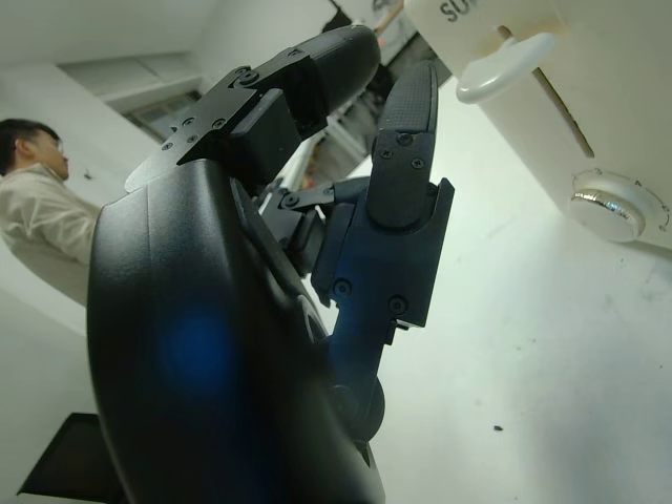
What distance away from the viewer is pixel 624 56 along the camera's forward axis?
0.085 meters

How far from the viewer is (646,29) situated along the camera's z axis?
0.247ft

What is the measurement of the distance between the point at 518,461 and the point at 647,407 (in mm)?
59

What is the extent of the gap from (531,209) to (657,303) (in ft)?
0.347

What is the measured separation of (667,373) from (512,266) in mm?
99

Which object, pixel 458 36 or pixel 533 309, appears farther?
pixel 533 309

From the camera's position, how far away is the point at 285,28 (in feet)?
11.391

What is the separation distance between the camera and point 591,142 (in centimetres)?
12.0

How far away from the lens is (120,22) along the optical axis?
276.0 cm

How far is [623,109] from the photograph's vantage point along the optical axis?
0.100 meters

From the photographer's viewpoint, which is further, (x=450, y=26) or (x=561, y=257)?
(x=561, y=257)

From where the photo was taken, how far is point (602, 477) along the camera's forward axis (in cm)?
11.9

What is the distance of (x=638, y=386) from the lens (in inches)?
5.05

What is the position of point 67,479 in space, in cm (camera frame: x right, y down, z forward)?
(-94.9, 85.9, 109.8)

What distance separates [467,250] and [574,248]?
76 millimetres

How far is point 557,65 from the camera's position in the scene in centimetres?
10.3

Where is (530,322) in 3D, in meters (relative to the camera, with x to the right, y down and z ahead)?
(0.118, 0.046, 0.181)

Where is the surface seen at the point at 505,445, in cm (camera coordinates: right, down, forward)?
(8.8, 10.0, 15.3)

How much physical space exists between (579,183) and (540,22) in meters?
0.081

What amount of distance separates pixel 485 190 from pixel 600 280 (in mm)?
139

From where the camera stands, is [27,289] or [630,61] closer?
[630,61]

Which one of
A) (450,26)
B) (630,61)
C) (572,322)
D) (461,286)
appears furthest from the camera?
(461,286)

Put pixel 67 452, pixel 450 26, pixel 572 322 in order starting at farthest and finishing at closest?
pixel 67 452 → pixel 572 322 → pixel 450 26
